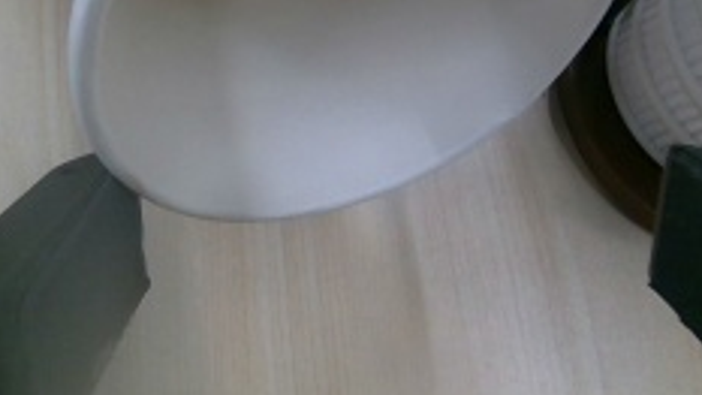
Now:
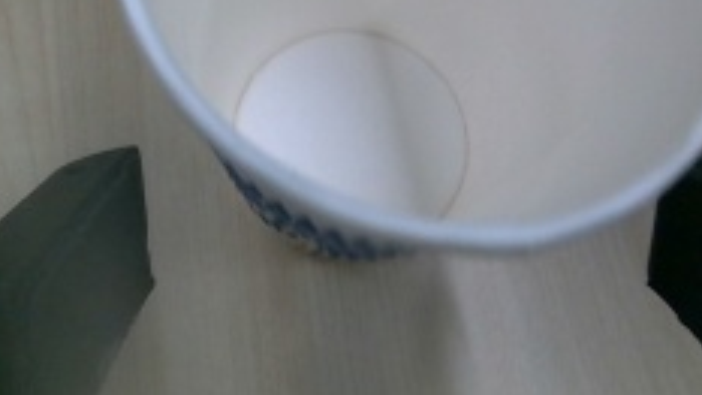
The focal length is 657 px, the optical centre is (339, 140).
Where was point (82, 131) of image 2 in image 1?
hidden
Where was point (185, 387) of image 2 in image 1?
out of view
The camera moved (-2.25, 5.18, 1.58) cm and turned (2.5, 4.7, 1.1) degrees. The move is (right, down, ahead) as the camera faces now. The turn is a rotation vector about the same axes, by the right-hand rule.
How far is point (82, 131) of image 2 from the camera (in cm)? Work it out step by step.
In image 1: hidden, so can't triangulate
Depth ≈ 15.5 cm
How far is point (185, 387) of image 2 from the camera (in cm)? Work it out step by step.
In image 1: out of view, so can't triangulate
Depth ≈ 14.0 cm
